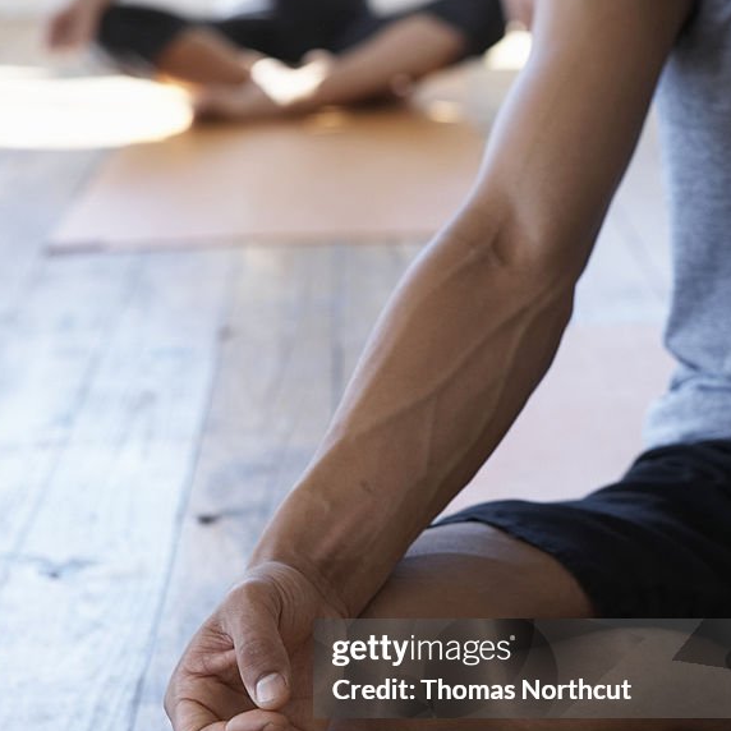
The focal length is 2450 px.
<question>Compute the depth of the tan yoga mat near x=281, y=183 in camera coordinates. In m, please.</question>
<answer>3.731 metres</answer>
